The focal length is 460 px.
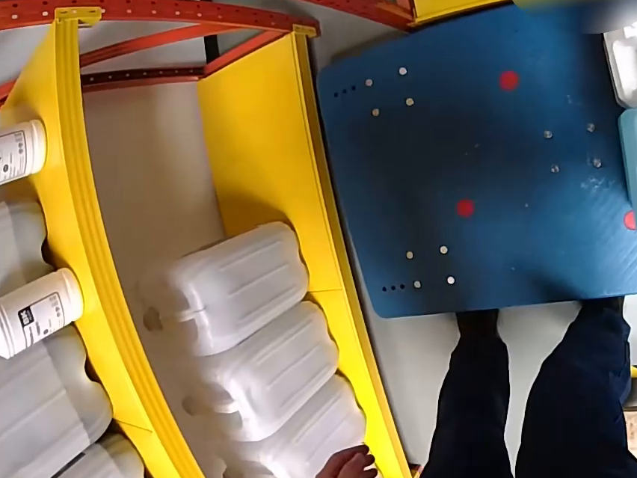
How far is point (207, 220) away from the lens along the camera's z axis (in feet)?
4.143

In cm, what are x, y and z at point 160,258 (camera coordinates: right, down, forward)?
(-42.9, 3.7, 118.2)

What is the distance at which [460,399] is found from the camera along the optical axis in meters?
0.860

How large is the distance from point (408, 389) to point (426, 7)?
42.67 inches

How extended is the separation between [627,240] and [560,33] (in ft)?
1.456

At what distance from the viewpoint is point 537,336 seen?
105.2 centimetres

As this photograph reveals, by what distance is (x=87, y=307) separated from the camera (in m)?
0.700

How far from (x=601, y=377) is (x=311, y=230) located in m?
0.856

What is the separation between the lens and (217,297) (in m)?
1.005

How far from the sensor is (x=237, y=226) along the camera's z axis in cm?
150.4

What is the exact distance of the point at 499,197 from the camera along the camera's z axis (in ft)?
2.883

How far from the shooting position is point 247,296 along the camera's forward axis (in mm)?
1083

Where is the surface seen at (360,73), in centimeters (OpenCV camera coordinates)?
(7.4, -37.9, 101.7)

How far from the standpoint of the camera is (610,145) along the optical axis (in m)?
0.725

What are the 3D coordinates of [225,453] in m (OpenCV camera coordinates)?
(-0.274, 0.527, 1.095)
